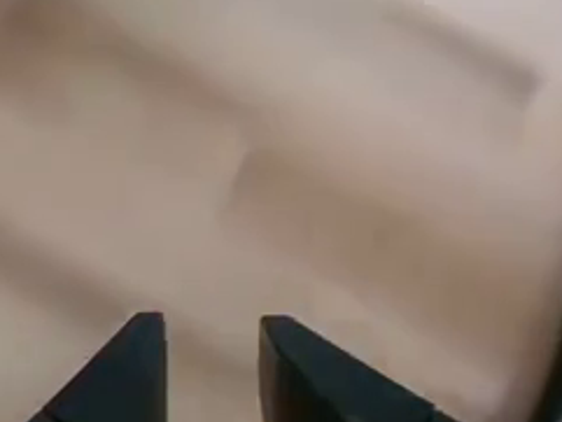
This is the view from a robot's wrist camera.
* **more distant of the point at [204, 395] / the point at [423, 19]:** point at [423, 19]
* **the point at [150, 395] distance from lens (centimeters):** 7.8
* **the point at [495, 110] range from camera (centimeters):** 35.0
* **the point at [136, 183] distance from lens (centimeters):** 30.8
* **dist the point at [423, 19] to the point at [495, 110] (centimeters):** 5.1
* **the point at [437, 315] z distance from camera (centimeters):** 32.4
